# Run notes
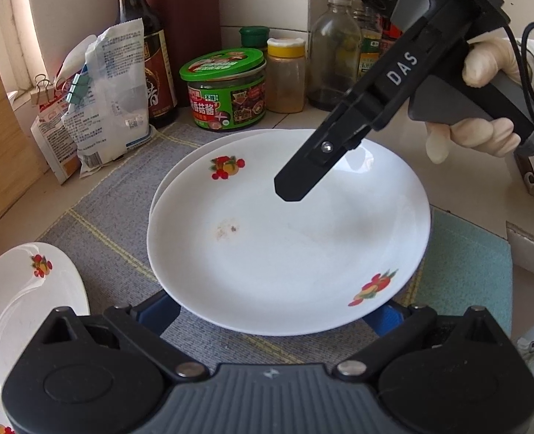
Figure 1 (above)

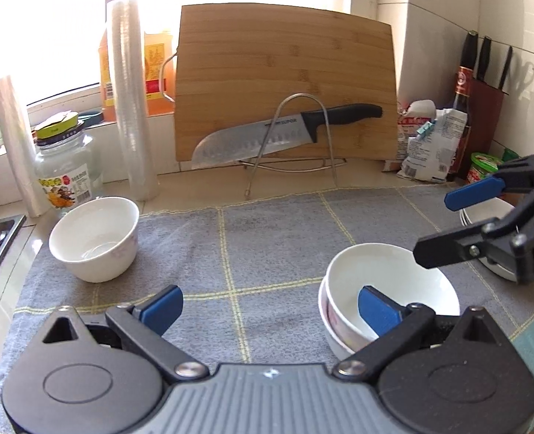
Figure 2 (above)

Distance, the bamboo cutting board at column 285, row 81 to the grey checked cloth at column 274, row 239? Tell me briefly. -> About 9.1in, straight-line.
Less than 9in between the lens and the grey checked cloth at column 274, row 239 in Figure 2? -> No
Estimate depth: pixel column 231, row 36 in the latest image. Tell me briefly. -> 13.5in or so.
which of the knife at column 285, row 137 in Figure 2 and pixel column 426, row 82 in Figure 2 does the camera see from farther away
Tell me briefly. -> I'd go with pixel column 426, row 82 in Figure 2.
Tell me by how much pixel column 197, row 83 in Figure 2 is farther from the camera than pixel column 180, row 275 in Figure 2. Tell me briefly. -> Just about 3.3in.
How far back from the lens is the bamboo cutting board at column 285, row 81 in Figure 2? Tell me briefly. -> I'd estimate 14.7in.
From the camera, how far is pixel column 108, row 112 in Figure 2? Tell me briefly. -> The camera is 15.4in from pixel column 108, row 112 in Figure 2.
